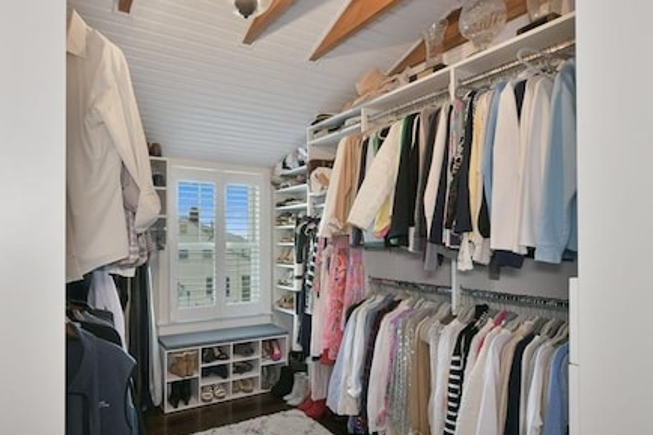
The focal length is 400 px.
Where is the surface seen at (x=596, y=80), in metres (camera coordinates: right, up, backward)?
(0.58, 0.30, -1.01)

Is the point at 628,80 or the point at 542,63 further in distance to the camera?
the point at 542,63

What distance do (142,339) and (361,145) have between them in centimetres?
218

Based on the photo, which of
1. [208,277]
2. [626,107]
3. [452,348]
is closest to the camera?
[626,107]

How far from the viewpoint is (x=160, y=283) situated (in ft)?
10.7

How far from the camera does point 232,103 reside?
292 cm

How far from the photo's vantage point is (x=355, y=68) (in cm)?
298

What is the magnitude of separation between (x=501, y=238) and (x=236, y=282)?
2628 millimetres

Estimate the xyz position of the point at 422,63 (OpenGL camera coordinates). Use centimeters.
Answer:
(58, 98, -279)

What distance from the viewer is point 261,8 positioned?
4.92 ft

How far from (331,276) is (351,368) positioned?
2.20ft

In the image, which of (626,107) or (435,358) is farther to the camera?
(435,358)

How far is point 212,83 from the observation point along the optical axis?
8.90 ft

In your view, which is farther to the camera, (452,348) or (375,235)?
(375,235)

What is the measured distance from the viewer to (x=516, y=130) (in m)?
1.70

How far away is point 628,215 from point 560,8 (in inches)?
52.2

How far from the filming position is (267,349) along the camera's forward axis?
3.53 metres

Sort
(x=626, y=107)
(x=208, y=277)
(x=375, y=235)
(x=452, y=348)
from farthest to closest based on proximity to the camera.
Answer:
1. (x=208, y=277)
2. (x=375, y=235)
3. (x=452, y=348)
4. (x=626, y=107)

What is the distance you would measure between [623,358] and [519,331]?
886mm

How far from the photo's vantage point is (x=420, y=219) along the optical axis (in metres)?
2.00

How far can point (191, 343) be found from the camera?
303 centimetres

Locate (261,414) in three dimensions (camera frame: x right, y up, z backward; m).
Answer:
(-0.52, -1.54, -2.96)

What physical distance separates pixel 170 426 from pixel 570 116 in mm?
2936
